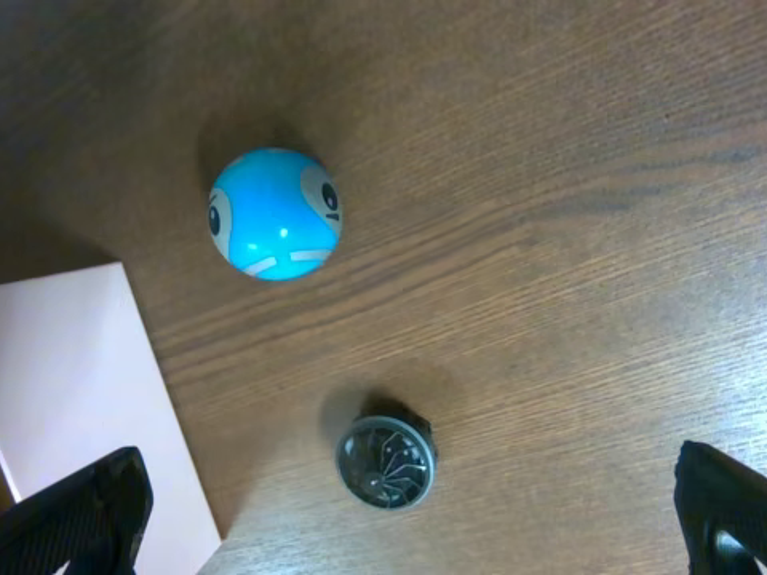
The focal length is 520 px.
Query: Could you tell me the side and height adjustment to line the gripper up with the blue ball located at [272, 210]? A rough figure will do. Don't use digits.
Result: two inches left and zero inches up
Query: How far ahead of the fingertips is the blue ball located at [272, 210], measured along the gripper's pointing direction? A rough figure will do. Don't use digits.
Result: five inches
